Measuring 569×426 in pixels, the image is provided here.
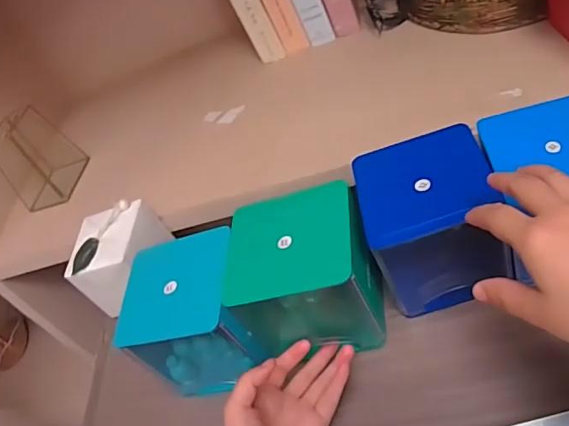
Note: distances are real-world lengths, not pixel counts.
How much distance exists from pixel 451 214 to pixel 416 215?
0.030 meters

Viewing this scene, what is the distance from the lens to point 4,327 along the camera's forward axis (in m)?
1.444

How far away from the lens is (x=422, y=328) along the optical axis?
1.614 feet

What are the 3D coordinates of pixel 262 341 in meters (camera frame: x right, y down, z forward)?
(-0.024, 0.135, 0.542)

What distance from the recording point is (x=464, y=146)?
1.503ft

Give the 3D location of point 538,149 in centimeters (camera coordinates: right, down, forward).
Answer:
(22.2, -5.8, 42.0)

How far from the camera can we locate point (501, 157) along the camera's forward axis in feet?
1.415

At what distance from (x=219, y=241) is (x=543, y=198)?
12.19 inches

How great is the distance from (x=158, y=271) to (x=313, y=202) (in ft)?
0.557

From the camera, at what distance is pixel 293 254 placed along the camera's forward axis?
1.505 feet

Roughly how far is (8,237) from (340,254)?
2.176ft

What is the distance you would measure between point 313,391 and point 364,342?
7.0 cm

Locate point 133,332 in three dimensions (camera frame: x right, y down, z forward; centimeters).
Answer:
(-14.3, 11.0, 47.0)

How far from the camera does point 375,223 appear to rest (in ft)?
1.457

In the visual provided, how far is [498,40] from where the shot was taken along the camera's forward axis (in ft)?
2.065

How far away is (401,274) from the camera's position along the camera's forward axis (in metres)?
0.521

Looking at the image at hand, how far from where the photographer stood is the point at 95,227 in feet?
2.073
